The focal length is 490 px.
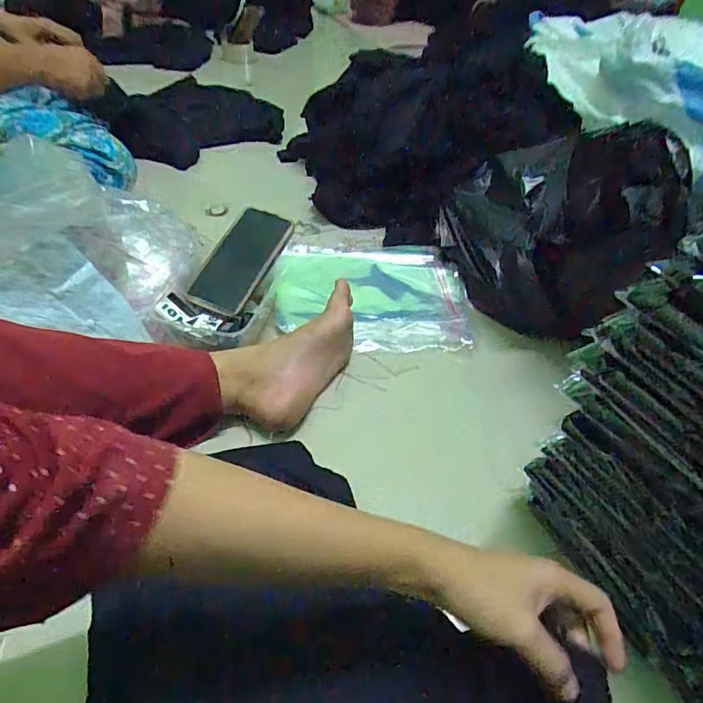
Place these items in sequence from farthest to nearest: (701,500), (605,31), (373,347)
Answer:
1. (605,31)
2. (373,347)
3. (701,500)

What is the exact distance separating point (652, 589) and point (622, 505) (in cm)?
6.6

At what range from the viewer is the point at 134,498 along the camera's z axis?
249mm

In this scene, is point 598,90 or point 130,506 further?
point 598,90

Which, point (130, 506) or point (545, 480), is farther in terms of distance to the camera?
point (545, 480)

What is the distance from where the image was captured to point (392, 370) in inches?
24.77

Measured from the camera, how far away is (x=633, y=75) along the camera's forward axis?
958 millimetres

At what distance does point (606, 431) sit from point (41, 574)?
0.36 metres

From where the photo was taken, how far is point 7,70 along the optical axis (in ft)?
2.32

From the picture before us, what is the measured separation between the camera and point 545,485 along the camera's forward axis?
0.44 metres

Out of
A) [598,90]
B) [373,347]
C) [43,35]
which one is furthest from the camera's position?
[598,90]

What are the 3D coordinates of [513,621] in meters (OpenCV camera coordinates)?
(0.095, 0.159, 0.287)

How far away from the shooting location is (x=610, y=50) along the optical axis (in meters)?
1.00

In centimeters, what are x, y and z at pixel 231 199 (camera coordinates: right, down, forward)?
(-27.5, -34.9, 111.9)

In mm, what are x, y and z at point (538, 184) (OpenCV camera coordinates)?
(247, -221, 642)

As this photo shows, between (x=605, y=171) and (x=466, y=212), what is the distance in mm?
228

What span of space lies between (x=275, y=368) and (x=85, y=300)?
0.23 meters

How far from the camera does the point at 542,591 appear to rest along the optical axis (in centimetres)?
30.3

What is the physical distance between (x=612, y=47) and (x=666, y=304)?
3.306ft

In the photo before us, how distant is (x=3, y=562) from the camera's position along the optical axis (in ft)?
0.71

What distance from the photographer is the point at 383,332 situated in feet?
2.19

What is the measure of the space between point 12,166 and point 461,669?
0.80 meters

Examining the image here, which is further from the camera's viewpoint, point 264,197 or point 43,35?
point 264,197
